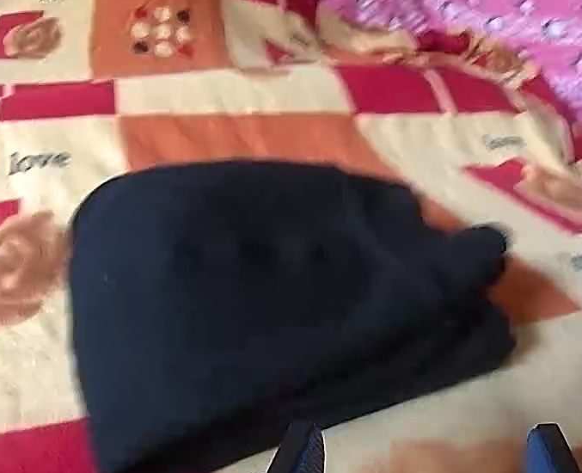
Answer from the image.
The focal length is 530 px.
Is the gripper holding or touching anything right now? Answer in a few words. No, it looks empty.
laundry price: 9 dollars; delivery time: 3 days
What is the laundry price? The laundry price is 9 dollars.
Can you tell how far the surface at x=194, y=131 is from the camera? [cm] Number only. 48
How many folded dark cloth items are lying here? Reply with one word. One
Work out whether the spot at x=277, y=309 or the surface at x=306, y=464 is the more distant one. spot at x=277, y=309
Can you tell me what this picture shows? A folded dark cloth item lies on a colorful patterned bedspread with the word "love" printed on it, with the gripper's tips at the bottom edge.
